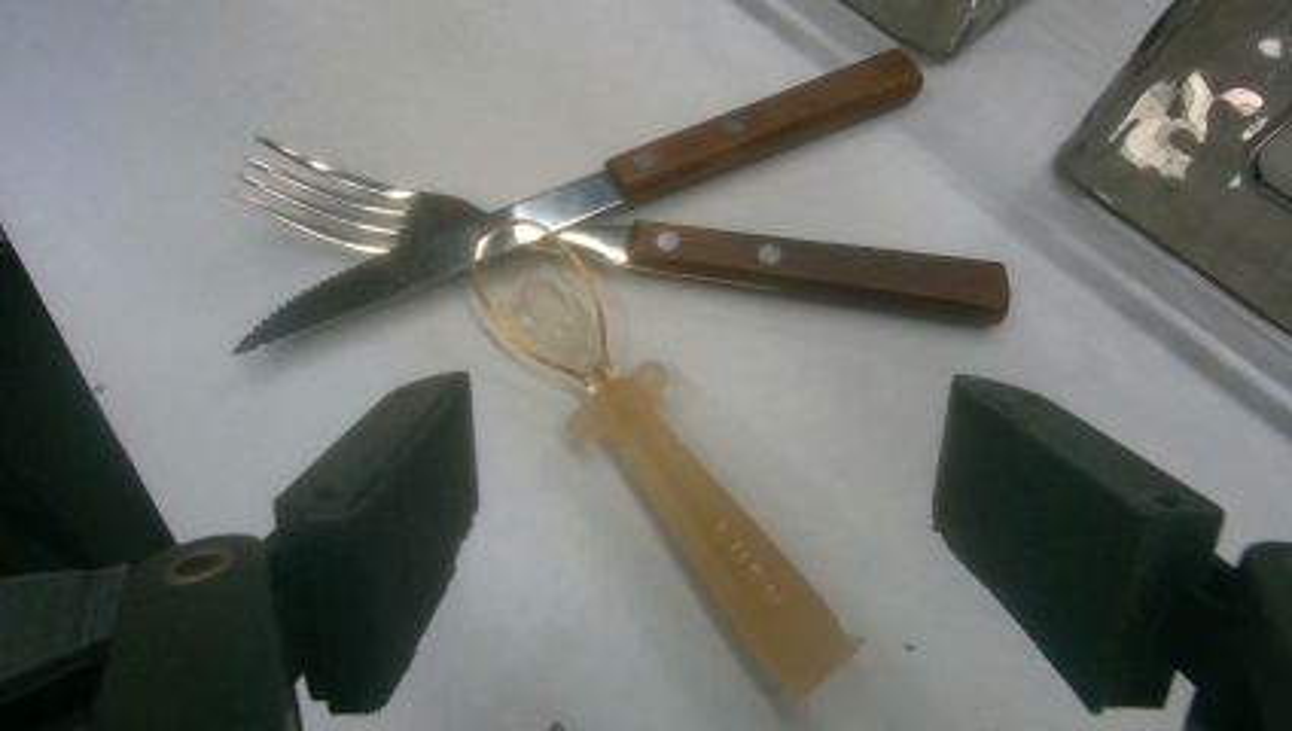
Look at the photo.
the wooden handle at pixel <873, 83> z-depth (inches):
8
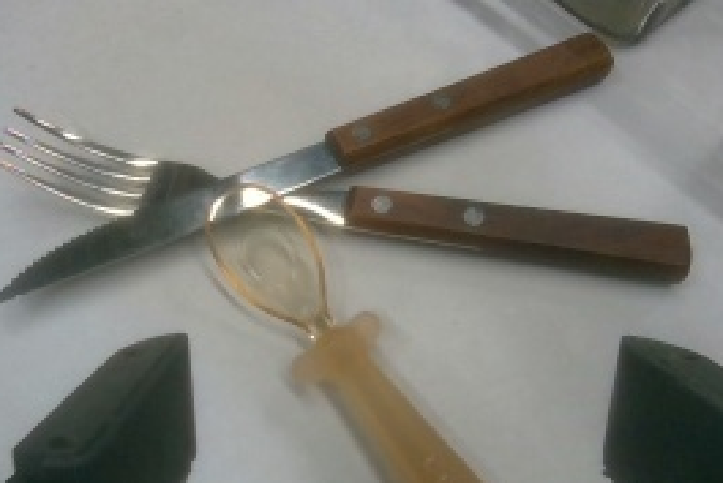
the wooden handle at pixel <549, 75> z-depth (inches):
7
